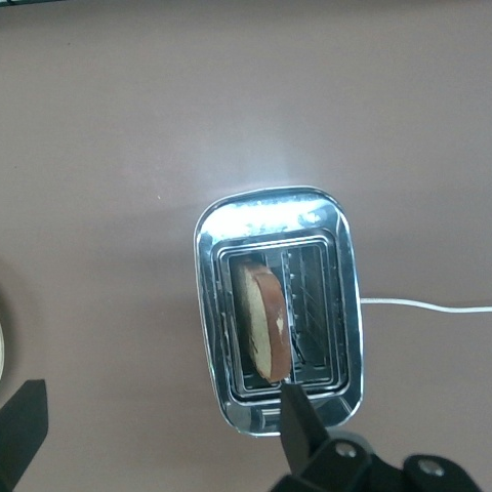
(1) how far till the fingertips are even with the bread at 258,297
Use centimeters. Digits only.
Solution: 18.8
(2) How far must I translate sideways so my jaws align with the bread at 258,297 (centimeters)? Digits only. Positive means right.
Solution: 7.0
